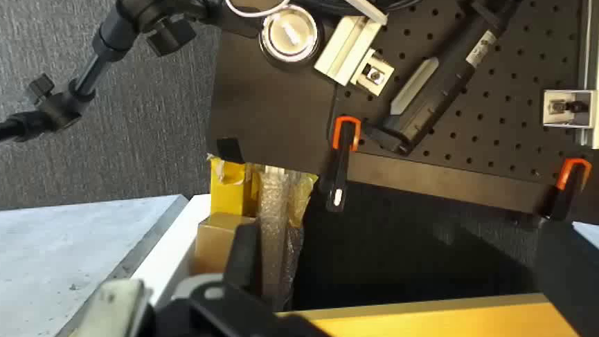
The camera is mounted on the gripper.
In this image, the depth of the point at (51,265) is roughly 96.3 centimetres.
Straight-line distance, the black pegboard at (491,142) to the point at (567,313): 46.6 centimetres.
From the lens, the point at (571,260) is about 13.8 centimetres away.
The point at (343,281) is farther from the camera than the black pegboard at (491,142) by 86.0 centimetres.
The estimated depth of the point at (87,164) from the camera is 139.3 centimetres.
